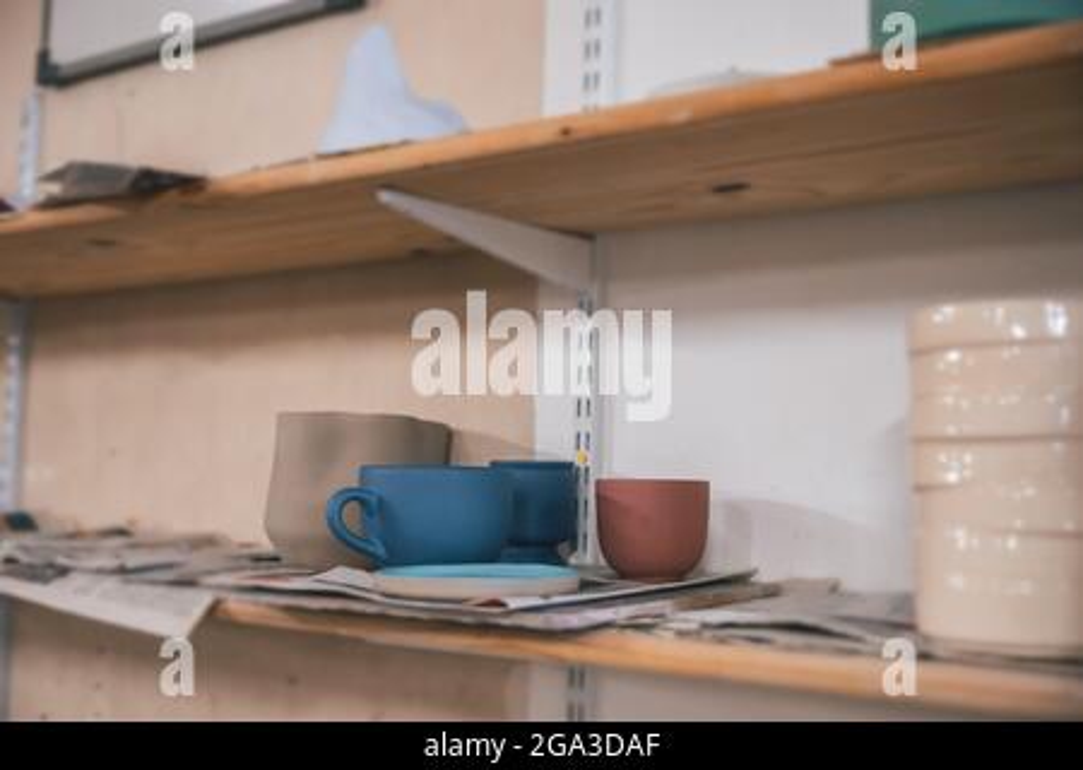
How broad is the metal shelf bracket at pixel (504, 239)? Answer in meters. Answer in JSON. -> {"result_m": 0.028}
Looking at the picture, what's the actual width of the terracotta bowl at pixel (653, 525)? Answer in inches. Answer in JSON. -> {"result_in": 2.9}
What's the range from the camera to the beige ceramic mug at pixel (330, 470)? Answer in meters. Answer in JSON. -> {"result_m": 1.303}
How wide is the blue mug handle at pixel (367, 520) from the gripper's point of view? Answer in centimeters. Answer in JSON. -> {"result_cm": 3.4}
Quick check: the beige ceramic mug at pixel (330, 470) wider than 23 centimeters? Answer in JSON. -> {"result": false}
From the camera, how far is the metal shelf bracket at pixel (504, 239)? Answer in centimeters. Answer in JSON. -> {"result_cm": 131.7}
